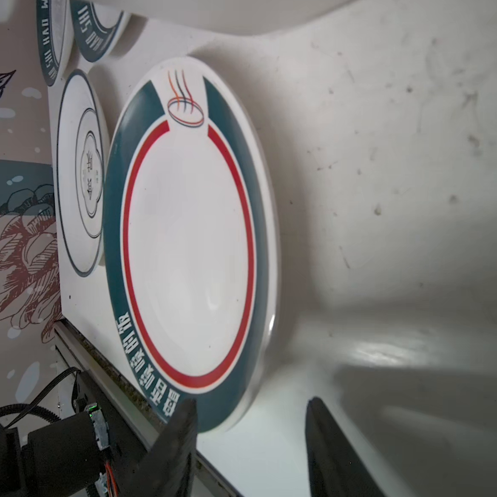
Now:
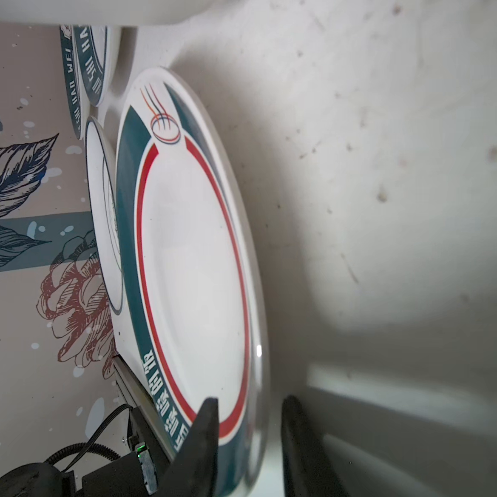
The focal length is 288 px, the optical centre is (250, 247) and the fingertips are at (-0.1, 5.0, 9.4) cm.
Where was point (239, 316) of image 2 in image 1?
[242, 284]
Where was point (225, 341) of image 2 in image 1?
[221, 305]
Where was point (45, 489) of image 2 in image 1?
out of view
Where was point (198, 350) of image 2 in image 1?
[185, 314]
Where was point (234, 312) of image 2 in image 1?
[235, 281]
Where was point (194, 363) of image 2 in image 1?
[178, 325]
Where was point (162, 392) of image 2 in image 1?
[137, 351]
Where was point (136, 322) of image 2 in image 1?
[113, 284]
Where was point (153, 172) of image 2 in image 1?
[158, 146]
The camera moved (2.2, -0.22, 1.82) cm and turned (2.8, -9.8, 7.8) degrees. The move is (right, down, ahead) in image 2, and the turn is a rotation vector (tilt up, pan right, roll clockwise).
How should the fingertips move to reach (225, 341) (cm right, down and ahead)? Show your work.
Same point in image 1: (221, 305)
Lens distortion: small
With the camera's turn undone = (221, 305) rotated by (-2.8, 9.8, -7.8) degrees = (279, 320)
Disparity in x = 279 - 225 = 54 px
Pixels from centre = 279 - 250 = 29 px
Depth = (focal length · move right - pixels from centre · move ahead) / disparity = (288 · 2.2 - 29 · 1.82) / 54 = (633.6 - 52.78) / 54 = 580.82 / 54 = 10.8 cm
Right of the camera ≈ -0.9 cm
Down from the camera ≈ 3.3 cm
Offset = (right, down, depth) - fingertips = (-0.9, 3.3, 10.8) - (-0.1, 5.0, 9.4) = (-0.8, -1.7, 1.4) cm
Would the fingertips close on that exact spot? no
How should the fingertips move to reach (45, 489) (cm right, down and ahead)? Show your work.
Same point in image 1: out of view, so can't triangulate
Depth ≈ 23.8 cm
Right of the camera ≈ -17.0 cm
Down from the camera ≈ 18.8 cm
Offset = (right, down, depth) - fingertips = (-17.0, 18.8, 23.8) - (-0.1, 5.0, 9.4) = (-16.9, 13.8, 14.4) cm
Would the fingertips close on that exact spot? no
